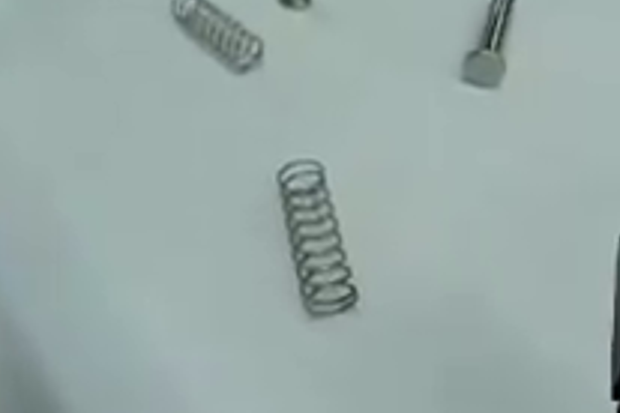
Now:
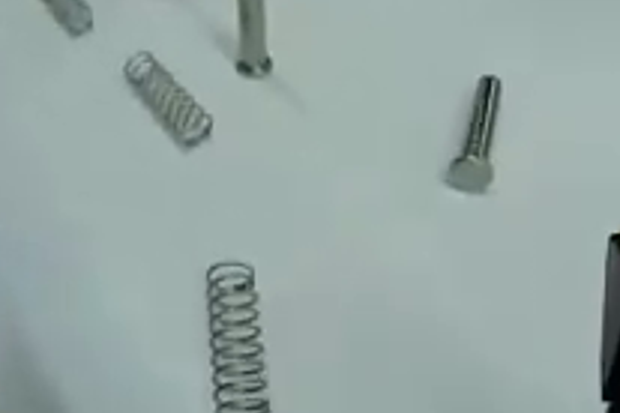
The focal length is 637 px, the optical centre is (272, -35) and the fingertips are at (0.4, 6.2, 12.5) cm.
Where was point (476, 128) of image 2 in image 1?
[489, 31]
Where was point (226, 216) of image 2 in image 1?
[283, 130]
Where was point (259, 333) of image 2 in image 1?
[335, 228]
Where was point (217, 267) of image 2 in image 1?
[287, 168]
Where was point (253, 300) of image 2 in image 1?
[326, 198]
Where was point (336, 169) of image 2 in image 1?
[383, 79]
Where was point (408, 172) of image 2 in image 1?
[433, 75]
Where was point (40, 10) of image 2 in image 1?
out of view
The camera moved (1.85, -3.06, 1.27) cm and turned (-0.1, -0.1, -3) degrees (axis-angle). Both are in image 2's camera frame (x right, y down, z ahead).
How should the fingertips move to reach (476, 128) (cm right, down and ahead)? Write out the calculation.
Match in image 1: (489, 31)
Lens distortion: too large to triangulate
Depth by eye ≈ 23.8 cm
Right of the camera ≈ 8.1 cm
Down from the camera ≈ 6.5 cm
From the fingertips = (right, down, depth) − fingertips = (8.1, 6.5, 23.8) − (0.4, 6.2, 12.5) = (7.7, 0.3, 11.3) cm
Between the fingers? no
